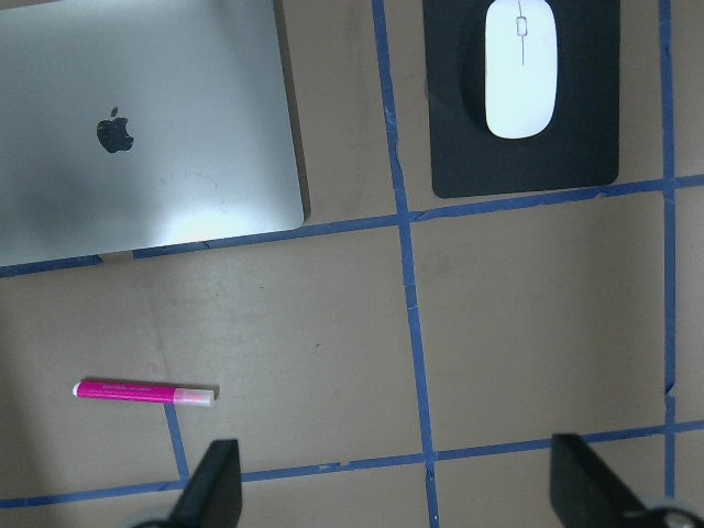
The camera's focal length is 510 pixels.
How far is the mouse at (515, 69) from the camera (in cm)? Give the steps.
Physical size: about 5.9 cm
Edge pixels: (485, 69), (557, 69)
Size in pixels = 557 - 485 = 72 px
Depth = focal length * physical size / size in pixels = 510 * 5.9 / 72 = 41.8 cm
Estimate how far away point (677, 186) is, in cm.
45.5
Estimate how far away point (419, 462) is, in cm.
51.0
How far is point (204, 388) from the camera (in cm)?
49.7
